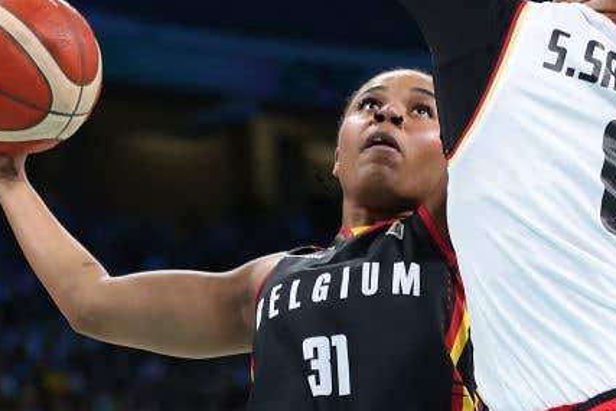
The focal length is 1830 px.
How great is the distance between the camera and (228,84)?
23.5m

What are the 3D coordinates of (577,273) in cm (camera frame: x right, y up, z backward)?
(43, -11, -289)

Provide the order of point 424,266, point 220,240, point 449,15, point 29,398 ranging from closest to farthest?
point 449,15, point 424,266, point 29,398, point 220,240

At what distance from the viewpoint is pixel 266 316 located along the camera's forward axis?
419cm

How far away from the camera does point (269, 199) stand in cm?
2650

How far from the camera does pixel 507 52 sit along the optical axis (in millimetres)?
2930

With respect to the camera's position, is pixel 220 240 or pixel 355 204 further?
pixel 220 240

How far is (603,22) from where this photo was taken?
9.79 feet

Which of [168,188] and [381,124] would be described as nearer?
[381,124]

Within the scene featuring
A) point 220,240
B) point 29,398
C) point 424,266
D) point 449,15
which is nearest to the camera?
point 449,15

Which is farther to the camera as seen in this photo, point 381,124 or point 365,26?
point 365,26

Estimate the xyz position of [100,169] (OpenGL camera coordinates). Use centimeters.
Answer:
(-290, 51, -2591)

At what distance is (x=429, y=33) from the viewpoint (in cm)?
300

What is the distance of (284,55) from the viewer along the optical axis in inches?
936

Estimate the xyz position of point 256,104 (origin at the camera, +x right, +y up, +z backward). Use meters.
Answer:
(-0.69, 1.34, -24.36)

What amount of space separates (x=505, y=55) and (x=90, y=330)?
61.1 inches

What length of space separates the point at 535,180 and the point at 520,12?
276 mm

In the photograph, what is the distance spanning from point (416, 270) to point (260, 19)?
791 inches

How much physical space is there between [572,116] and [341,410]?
50.1 inches

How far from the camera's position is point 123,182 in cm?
2611

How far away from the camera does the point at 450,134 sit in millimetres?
3007

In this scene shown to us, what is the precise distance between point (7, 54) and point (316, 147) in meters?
22.9

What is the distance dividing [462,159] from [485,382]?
1.22ft
